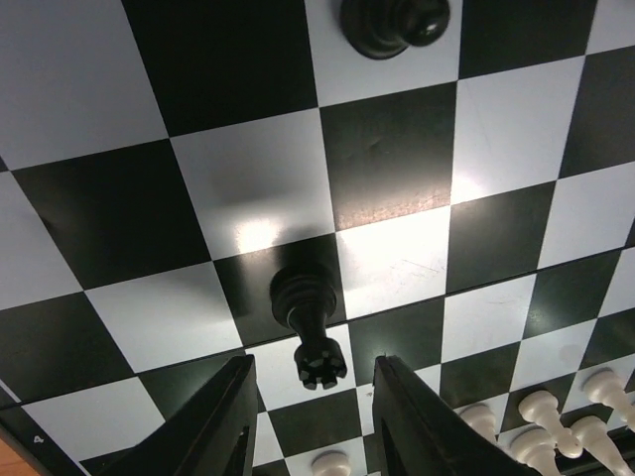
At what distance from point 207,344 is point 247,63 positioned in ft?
0.247

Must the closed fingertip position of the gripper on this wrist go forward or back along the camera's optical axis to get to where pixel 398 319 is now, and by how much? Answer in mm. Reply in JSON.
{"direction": "forward", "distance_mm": 26}

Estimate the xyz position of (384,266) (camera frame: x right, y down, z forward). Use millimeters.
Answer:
(20, 7, 108)

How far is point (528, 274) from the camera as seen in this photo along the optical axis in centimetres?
12.3

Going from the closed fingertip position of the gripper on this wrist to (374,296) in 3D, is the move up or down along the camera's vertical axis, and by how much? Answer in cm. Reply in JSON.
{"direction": "up", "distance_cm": 1.8}

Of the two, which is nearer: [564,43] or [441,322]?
[564,43]

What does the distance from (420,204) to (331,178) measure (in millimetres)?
25

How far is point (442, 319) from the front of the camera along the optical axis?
125 millimetres

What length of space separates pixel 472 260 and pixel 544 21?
0.062m

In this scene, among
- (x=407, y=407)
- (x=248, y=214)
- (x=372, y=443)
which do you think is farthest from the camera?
(x=372, y=443)

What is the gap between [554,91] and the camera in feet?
0.299

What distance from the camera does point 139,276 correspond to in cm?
9.4

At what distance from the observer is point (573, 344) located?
150mm

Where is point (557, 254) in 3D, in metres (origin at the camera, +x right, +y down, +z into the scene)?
(0.077, 0.004, 0.121)

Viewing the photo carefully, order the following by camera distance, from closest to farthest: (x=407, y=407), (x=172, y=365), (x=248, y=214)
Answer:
(x=407, y=407) → (x=248, y=214) → (x=172, y=365)

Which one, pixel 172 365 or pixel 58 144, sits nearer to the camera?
pixel 58 144

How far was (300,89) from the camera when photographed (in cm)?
7.9

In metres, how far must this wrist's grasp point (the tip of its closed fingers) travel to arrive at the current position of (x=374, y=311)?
0.031

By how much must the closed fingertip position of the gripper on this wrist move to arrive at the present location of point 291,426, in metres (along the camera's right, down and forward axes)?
(-0.009, 0.033, 0.044)

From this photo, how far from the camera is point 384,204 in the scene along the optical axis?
3.85 inches

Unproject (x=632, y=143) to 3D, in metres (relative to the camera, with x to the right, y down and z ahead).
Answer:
(0.087, -0.026, 0.104)

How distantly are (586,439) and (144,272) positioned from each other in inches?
8.31

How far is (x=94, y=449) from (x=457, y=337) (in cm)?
12.6

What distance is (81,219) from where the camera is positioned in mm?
84

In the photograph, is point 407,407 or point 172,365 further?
point 172,365

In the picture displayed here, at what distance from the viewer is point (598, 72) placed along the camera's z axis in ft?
0.299

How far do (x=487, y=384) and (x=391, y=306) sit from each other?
67 millimetres
